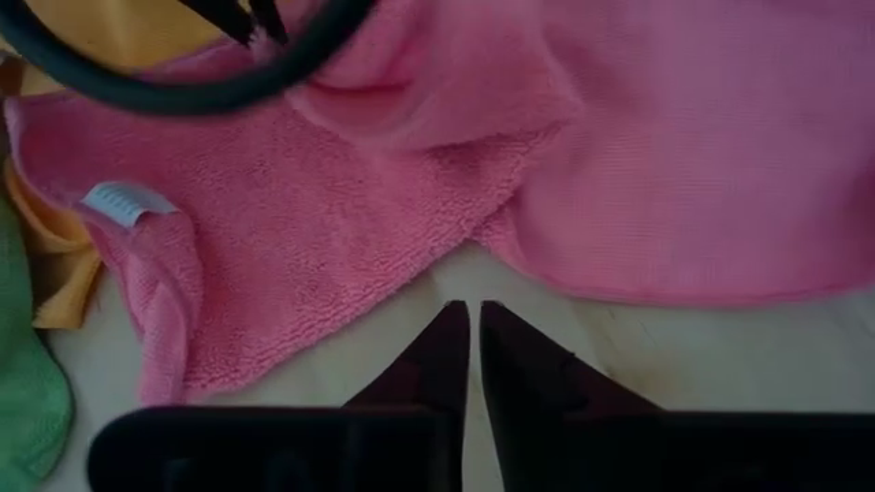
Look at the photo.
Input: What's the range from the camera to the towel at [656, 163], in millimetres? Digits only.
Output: 170
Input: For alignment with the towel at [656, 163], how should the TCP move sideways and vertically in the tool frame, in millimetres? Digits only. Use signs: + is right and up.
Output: 73, 29
